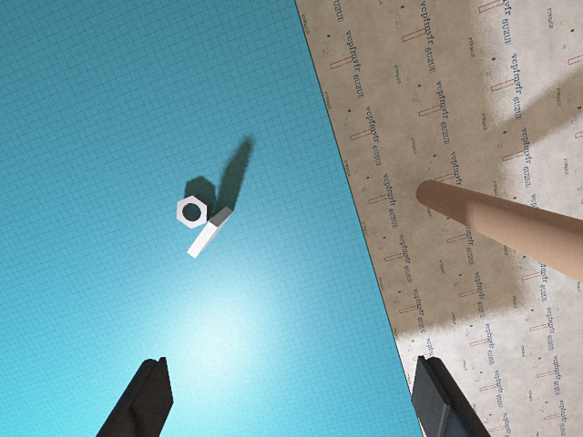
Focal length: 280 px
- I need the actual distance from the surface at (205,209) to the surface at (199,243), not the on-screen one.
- ~6.2 centimeters
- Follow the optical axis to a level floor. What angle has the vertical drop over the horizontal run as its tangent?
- ~75°
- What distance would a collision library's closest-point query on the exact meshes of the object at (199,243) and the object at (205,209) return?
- ~0.7 centimeters
